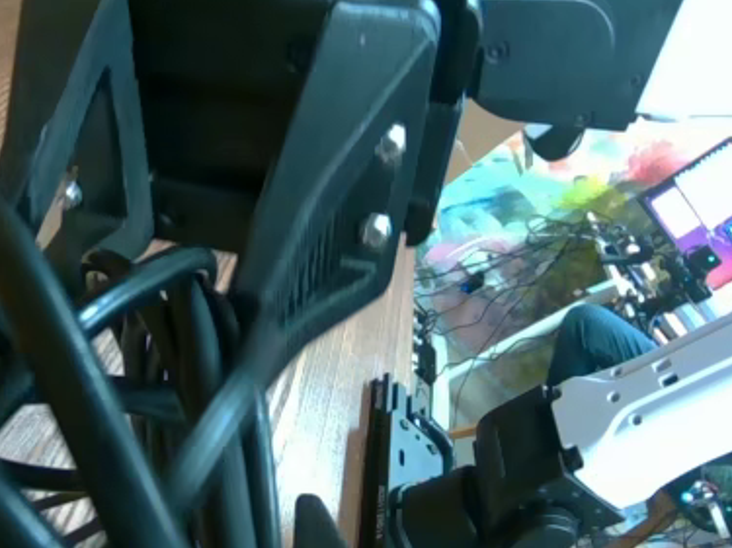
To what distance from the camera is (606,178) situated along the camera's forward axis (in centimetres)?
231.5

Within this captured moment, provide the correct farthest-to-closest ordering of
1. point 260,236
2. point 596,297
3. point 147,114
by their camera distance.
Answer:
point 596,297 → point 147,114 → point 260,236

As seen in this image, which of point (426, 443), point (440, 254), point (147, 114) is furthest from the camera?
point (440, 254)

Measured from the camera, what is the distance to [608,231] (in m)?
2.269

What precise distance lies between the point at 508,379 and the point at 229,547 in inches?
93.10

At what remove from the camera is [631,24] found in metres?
0.199

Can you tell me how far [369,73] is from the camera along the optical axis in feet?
0.373

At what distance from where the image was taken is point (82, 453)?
0.058m

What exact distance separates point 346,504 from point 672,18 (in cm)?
36.3

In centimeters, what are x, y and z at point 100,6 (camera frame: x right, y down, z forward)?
(-5.1, -5.2, 11.9)

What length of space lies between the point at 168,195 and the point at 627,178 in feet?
7.638

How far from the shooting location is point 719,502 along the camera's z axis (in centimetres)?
138.2

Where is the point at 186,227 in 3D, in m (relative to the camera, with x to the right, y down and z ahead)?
(-0.046, -0.012, 0.157)

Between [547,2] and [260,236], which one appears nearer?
[260,236]

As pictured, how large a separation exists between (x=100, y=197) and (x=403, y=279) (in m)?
0.619

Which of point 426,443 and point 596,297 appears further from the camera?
point 596,297

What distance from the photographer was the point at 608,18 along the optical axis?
0.195m

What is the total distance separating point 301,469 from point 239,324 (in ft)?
1.203

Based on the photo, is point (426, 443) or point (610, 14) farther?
point (426, 443)

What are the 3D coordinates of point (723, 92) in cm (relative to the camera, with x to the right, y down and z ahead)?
(11.3, -5.8, 22.0)

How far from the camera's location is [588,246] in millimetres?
2327

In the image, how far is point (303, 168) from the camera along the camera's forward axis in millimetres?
103

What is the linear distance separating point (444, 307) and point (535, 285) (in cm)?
38.5
